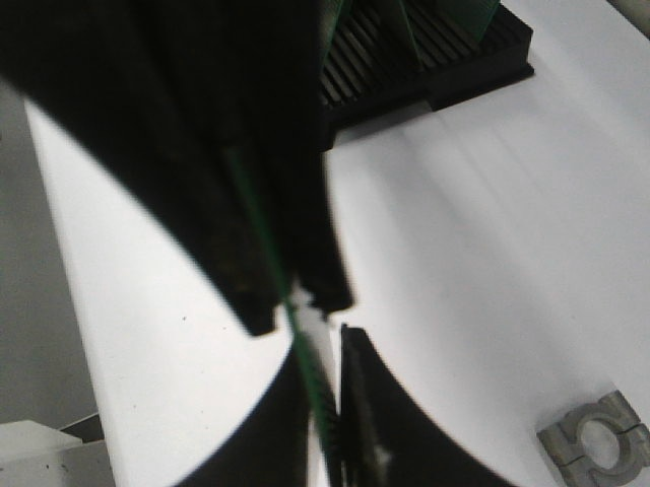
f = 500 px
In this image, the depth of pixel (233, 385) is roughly 27.6 cm.
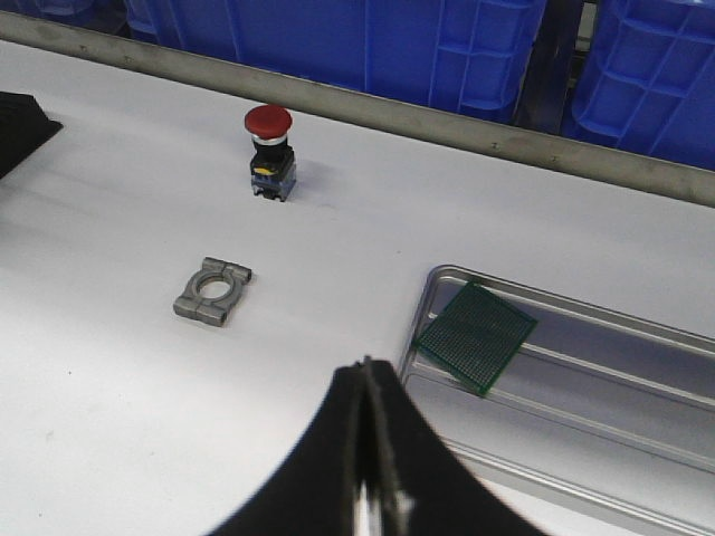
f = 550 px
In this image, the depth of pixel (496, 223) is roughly 46.1 cm.
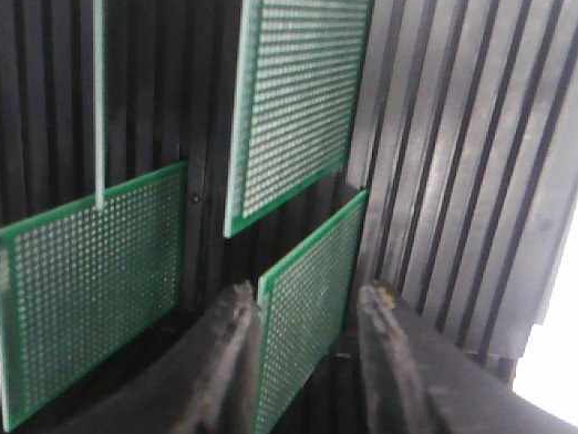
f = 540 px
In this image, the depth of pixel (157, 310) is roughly 22.5 cm.
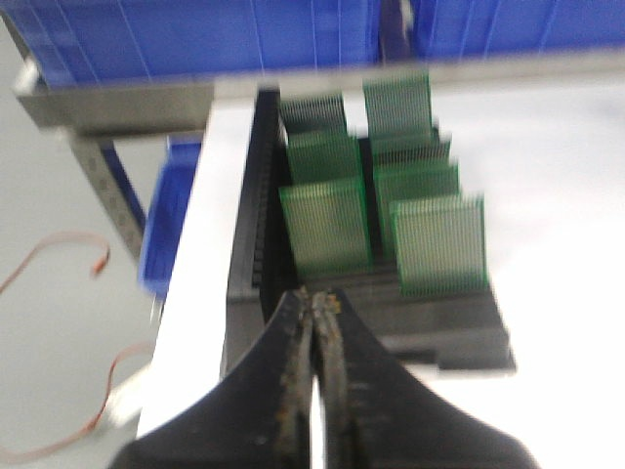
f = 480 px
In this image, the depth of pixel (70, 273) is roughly 137.4 cm.
